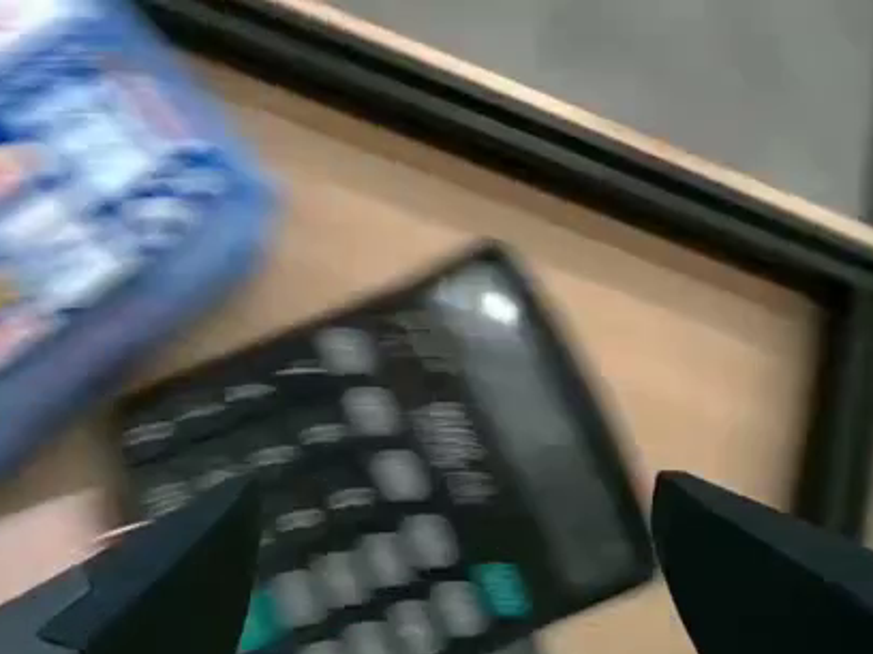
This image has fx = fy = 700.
Operator: To center the gripper on the black calculator seen at (x=396, y=492), go left or right?
a) left b) right
Robot: a)
Operator: Depth reading at the black calculator seen at (x=396, y=492)?
a) 11 cm b) 22 cm c) 45 cm d) 5 cm
Robot: b)
